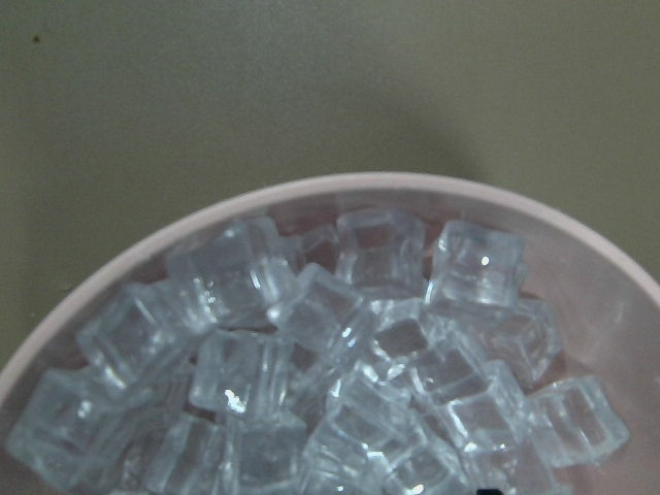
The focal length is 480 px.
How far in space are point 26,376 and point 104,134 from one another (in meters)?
0.114

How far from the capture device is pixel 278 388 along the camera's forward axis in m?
0.141

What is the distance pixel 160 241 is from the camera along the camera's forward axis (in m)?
0.099

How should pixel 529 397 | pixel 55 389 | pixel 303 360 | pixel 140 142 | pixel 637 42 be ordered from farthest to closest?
pixel 637 42
pixel 140 142
pixel 529 397
pixel 303 360
pixel 55 389

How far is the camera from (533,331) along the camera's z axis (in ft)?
0.522

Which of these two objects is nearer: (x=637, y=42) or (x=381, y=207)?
(x=381, y=207)

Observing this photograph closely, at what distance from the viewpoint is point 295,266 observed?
13.5 centimetres

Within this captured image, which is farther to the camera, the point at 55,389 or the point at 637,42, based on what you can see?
the point at 637,42

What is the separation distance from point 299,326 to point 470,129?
0.402 feet

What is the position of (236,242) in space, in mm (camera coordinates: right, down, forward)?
(-23, -1, 114)

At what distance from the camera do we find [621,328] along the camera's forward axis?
13.7 centimetres

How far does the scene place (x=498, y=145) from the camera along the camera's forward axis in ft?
0.681

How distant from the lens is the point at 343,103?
0.647ft

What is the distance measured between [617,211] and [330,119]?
0.454 feet

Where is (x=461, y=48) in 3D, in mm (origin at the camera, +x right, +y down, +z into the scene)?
(55, -83, 200)

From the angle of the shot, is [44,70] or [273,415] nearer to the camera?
[273,415]

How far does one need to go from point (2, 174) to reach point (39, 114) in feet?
0.090

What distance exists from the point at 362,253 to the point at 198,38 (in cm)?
11.5

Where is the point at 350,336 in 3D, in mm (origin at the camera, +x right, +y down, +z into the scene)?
(6, 27, 140)

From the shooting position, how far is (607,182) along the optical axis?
216mm

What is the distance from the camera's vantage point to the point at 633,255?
0.223m

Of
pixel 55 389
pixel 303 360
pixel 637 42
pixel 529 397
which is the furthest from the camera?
pixel 637 42
